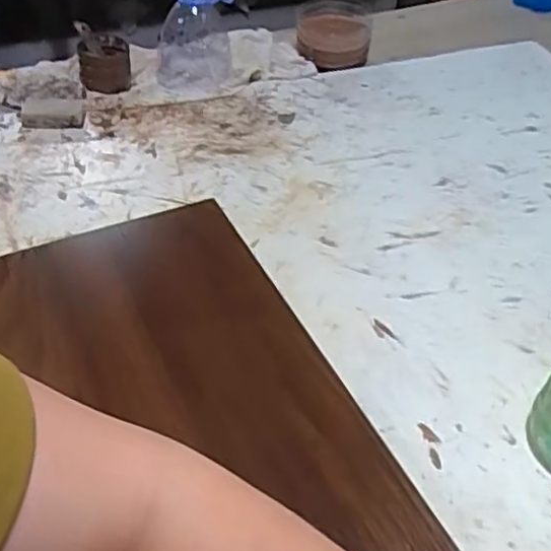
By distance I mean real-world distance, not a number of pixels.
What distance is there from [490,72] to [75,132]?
56.2cm

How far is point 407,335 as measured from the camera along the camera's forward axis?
0.61 metres

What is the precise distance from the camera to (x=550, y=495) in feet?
1.66

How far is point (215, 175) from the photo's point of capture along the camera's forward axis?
2.500ft

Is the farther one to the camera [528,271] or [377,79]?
[377,79]

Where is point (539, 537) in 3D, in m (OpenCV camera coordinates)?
(0.182, 0.180, 0.484)

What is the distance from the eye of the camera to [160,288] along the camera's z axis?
61.4cm

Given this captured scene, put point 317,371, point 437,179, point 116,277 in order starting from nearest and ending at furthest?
point 317,371 → point 116,277 → point 437,179

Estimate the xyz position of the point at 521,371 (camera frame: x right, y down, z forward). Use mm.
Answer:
(205, 80, 580)

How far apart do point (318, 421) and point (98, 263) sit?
0.26 m

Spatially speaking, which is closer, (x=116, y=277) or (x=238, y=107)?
(x=116, y=277)

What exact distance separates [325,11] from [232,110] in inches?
10.12

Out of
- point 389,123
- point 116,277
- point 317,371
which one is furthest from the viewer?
point 389,123

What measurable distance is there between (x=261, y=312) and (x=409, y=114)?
16.05 inches

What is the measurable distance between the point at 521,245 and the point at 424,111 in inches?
10.20

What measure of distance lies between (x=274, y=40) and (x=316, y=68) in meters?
0.11

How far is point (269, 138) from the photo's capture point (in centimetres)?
81.9

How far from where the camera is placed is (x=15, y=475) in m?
0.22

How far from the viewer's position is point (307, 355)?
1.857 feet

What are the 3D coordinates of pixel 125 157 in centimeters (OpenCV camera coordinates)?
(-17.4, -13.7, 78.1)

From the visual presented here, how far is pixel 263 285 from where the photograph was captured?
619 mm

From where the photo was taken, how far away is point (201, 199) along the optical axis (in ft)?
2.40

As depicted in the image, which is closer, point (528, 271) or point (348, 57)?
point (528, 271)
